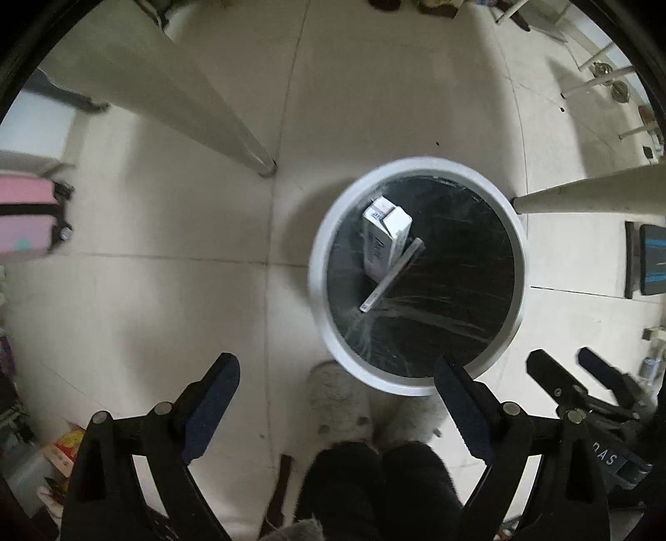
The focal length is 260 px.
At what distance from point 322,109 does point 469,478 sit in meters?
1.22

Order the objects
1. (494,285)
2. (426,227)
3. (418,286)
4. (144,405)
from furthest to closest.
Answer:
(144,405), (418,286), (426,227), (494,285)

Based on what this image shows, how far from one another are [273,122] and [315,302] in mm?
429

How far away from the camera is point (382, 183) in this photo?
247 millimetres

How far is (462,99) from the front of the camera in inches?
17.06

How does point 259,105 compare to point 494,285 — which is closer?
point 494,285

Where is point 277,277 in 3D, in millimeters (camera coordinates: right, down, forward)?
(-116, -8, 504)

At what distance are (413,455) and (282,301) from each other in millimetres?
408

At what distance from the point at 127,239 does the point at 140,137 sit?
283 millimetres

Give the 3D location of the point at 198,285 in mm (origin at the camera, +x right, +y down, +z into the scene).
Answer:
(-304, 10, 509)

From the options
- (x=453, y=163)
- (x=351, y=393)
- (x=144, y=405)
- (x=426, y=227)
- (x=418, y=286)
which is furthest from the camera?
(x=144, y=405)

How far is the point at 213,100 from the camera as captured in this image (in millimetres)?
186

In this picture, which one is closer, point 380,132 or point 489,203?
point 489,203

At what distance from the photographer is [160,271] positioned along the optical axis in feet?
1.66

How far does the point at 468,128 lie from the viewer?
0.45 meters

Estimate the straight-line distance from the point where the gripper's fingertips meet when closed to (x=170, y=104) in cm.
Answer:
22.6

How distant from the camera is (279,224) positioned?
488mm

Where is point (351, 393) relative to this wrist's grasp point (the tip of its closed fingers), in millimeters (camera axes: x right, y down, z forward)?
(35, 197, 362)

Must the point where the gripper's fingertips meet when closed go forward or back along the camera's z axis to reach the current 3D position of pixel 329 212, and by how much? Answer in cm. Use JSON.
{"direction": "forward", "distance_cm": 11.5}

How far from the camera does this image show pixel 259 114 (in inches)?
17.95

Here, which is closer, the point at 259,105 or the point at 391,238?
the point at 391,238

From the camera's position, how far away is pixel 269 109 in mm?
454

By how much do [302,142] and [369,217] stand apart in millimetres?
300

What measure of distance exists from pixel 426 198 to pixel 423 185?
0.097 ft

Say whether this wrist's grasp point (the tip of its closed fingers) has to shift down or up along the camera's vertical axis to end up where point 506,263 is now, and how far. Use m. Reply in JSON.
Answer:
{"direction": "up", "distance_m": 0.056}

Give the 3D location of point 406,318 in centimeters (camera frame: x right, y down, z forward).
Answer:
(11.5, 6.0, 40.2)

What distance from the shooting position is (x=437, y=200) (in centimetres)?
29.3
